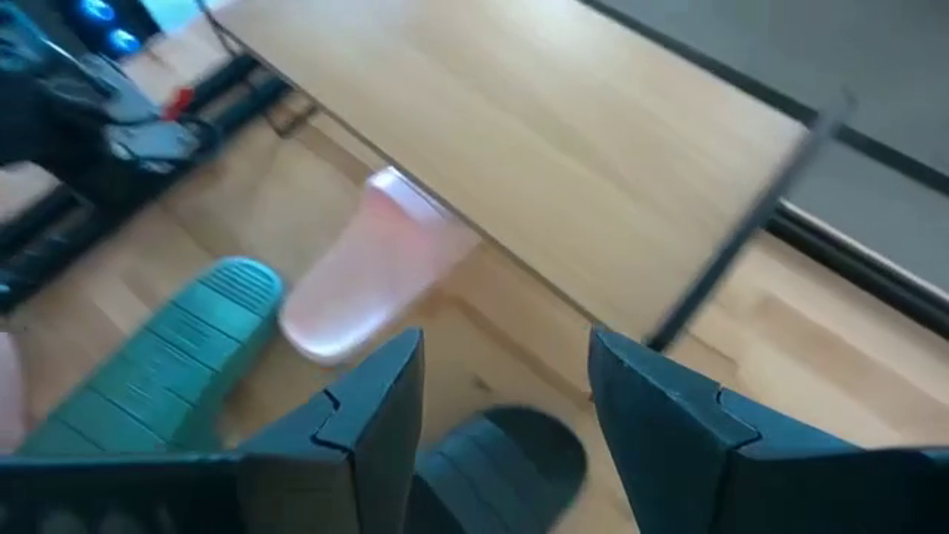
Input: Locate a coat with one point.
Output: not in view
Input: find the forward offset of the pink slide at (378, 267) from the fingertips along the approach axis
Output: 30.7 cm
